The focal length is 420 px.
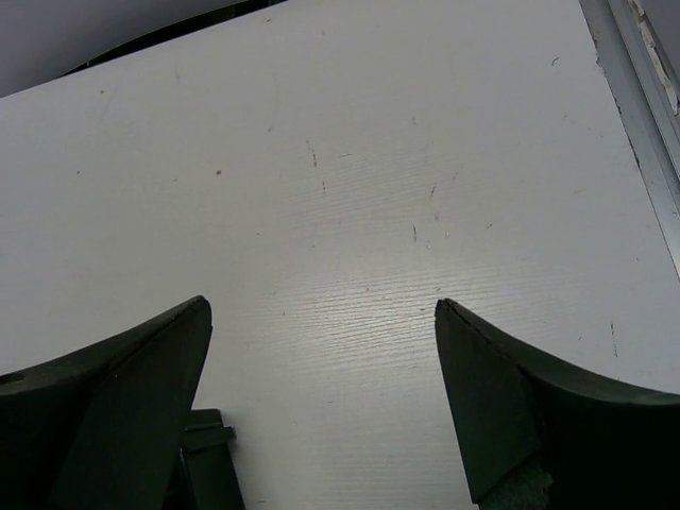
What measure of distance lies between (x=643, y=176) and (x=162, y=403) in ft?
1.258

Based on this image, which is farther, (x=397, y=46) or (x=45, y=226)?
(x=45, y=226)

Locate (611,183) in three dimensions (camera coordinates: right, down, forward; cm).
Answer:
(22.2, -6.4, 33.8)

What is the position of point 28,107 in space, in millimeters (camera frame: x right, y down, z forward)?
(-447, -220, 589)

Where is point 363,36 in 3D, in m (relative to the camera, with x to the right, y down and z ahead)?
(0.026, -0.246, 0.453)

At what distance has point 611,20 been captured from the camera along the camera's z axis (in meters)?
0.392

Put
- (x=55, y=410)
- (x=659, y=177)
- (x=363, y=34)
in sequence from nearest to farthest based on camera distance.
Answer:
(x=55, y=410)
(x=659, y=177)
(x=363, y=34)

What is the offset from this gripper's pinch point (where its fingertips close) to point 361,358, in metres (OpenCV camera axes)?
(0.025, 0.066, 0.205)

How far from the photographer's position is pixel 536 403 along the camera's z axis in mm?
74

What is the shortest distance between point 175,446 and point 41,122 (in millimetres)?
632

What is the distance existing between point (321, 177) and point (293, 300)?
0.125 metres

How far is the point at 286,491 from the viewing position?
34.2cm

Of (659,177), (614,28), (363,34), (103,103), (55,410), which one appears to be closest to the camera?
(55,410)

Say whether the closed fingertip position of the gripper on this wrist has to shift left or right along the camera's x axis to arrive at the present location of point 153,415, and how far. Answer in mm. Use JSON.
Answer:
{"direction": "left", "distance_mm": 40}

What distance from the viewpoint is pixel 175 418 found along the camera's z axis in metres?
0.117

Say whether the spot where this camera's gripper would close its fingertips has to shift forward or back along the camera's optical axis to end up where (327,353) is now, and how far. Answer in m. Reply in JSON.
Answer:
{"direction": "forward", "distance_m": 0.215}

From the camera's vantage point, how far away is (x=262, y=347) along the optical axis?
1.257 ft

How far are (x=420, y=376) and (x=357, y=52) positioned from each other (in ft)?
1.122

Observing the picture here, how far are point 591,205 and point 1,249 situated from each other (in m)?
0.662

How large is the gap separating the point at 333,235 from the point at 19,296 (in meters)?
0.392

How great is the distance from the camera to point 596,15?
0.392 m

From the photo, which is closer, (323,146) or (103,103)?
(323,146)

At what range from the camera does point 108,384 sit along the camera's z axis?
0.083 m

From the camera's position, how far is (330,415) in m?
0.348

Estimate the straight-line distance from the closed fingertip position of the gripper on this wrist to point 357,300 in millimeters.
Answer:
223

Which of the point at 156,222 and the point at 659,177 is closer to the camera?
the point at 659,177

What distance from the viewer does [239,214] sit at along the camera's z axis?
0.433m
